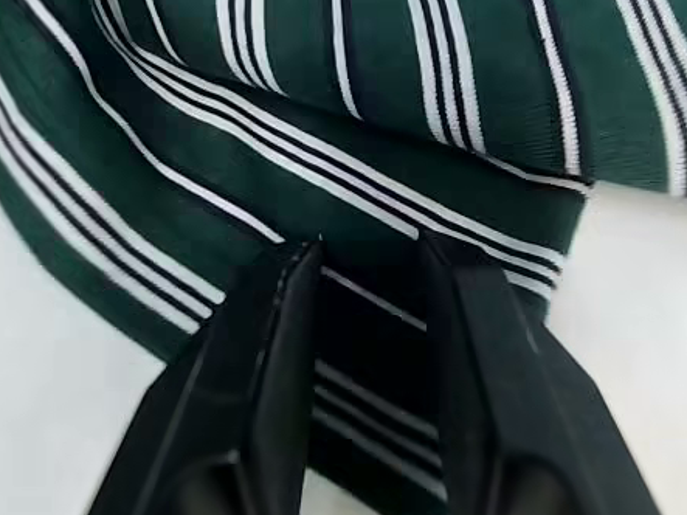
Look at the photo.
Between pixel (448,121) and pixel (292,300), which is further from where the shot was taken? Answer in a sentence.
Pixel (448,121) is further away.

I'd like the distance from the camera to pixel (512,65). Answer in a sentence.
It's about 4 inches away.

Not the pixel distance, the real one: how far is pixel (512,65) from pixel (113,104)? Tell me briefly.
Best guess: 4 inches.

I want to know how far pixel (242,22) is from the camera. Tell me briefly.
4 inches or so.

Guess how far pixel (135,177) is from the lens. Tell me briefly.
Close to 4 inches.

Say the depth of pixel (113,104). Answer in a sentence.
That's 4 inches.

